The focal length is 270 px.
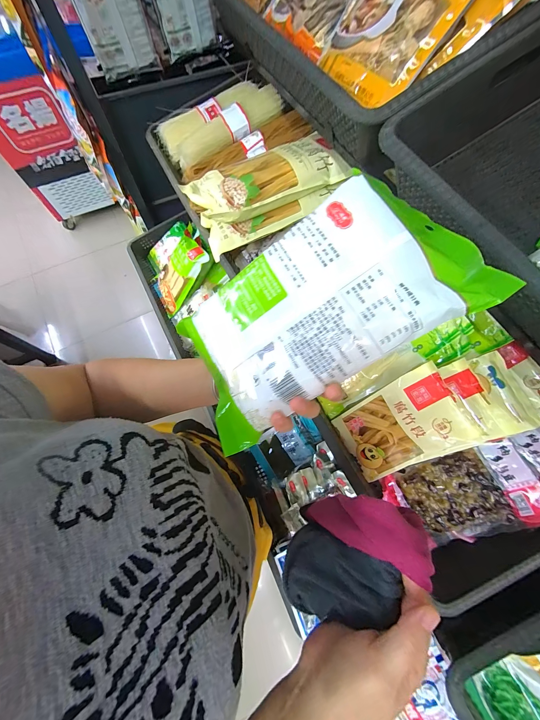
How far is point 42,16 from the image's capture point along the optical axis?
1.715 feet

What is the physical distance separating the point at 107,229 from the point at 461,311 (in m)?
2.230

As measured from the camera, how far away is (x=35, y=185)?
1.502 meters

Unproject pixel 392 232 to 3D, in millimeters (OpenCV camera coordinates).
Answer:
(88, -92, 192)

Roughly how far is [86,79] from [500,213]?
0.937 m

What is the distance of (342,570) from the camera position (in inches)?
9.37

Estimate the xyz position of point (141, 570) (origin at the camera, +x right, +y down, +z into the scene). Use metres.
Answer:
(-0.090, 0.147, 0.186)

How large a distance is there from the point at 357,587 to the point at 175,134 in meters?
0.928

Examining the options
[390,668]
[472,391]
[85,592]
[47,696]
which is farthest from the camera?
[472,391]

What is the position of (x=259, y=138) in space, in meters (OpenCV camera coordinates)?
(-0.025, -0.517, 0.618)

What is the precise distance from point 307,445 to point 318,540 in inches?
16.39

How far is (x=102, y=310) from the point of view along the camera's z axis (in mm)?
1810

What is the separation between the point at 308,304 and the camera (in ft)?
0.686

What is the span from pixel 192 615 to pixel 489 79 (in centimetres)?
64.1

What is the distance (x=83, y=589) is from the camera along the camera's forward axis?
0.160 metres

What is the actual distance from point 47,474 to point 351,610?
25.7 centimetres

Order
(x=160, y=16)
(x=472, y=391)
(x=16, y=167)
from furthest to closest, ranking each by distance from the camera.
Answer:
(x=16, y=167), (x=160, y=16), (x=472, y=391)

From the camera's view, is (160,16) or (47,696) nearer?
(47,696)

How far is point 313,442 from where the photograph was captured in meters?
0.685

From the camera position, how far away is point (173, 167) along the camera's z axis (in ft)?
2.353

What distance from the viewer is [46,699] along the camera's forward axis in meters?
0.129

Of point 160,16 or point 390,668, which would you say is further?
point 160,16
